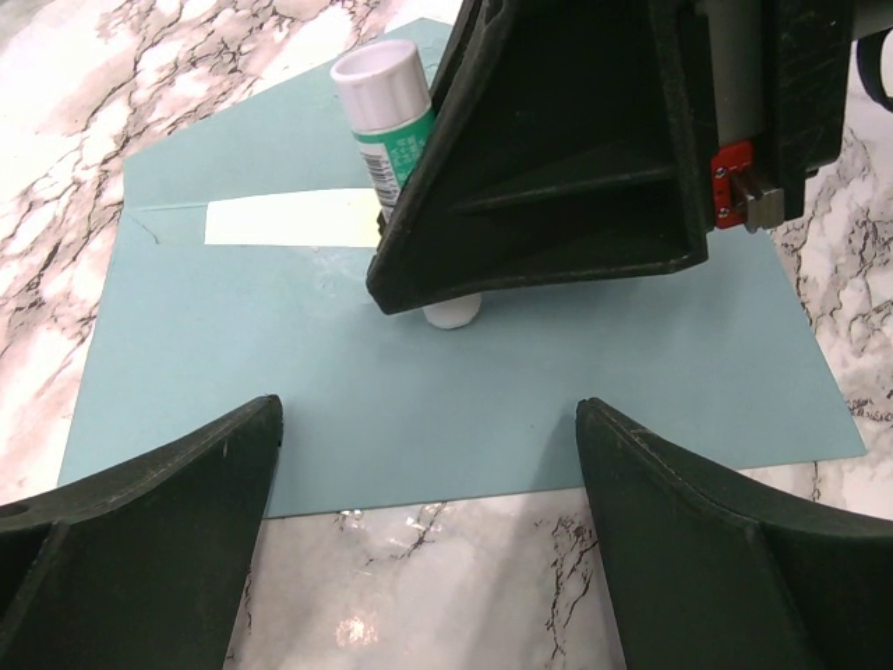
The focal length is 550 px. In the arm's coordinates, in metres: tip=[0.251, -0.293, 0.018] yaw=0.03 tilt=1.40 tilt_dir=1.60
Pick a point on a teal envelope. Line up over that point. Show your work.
Teal envelope: pixel (408, 412)
Spot straight below the gripper: (427, 418)
Gap right in the picture: about -0.006 m
Gap up in the picture: about 0.001 m
Picture right, in the arm's axes = (cos(yaw), sin(yaw)) = (cos(0.03), sin(0.03)) = (1.000, 0.030)
Picture up, in the arm's axes = (-sin(yaw), cos(yaw)) = (-0.030, 1.000)
Move = gap right * picture right + gap up * picture up = -0.006 * (1.000, 0.030) + 0.001 * (-0.030, 1.000) = (-0.006, 0.001) m
Target = tip + move = (0.251, -0.293) + (-0.006, 0.001) = (0.245, -0.292) m
Length of the move = sqrt((-0.006)^2 + 0.001^2) = 0.006 m
Lined up already (within 0.02 m)? 0.006 < 0.02, so yes
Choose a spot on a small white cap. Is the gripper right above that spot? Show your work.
Small white cap: pixel (380, 77)
Spot straight below the gripper: (427, 418)
Gap right in the picture: about -0.007 m
Gap up in the picture: about 0.044 m
Picture right, in the arm's axes = (cos(yaw), sin(yaw)) = (cos(0.03), sin(0.03)) = (1.000, 0.030)
Picture up, in the arm's axes = (-sin(yaw), cos(yaw)) = (-0.030, 1.000)
Move = gap right * picture right + gap up * picture up = -0.007 * (1.000, 0.030) + 0.044 * (-0.030, 1.000) = (-0.008, 0.044) m
Target = tip + move = (0.251, -0.293) + (-0.008, 0.044) = (0.243, -0.249) m
Length of the move = sqrt((-0.008)^2 + 0.044^2) = 0.045 m
Lined up (within 0.02 m)? 0.045 >= 0.02, so no
